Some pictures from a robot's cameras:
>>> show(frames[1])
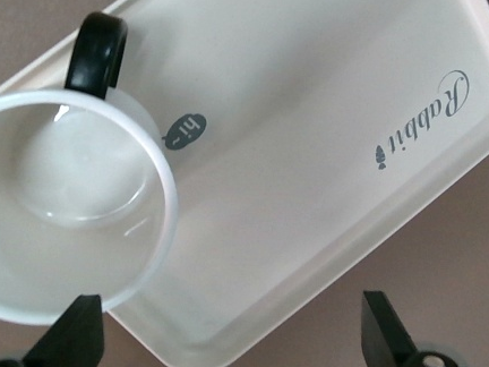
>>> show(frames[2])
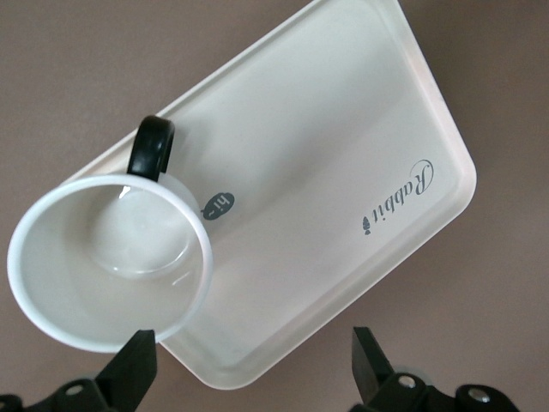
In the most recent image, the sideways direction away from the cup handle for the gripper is right.
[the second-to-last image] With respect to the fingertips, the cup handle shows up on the left side of the frame.
